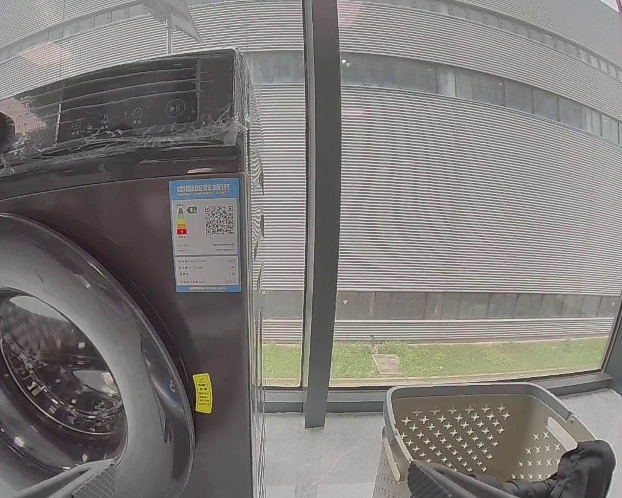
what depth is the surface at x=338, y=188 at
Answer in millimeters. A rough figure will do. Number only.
795
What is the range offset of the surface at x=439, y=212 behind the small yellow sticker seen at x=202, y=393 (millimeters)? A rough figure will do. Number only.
681
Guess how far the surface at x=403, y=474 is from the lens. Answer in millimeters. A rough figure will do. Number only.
385
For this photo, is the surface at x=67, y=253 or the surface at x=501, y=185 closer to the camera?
surface at x=67, y=253
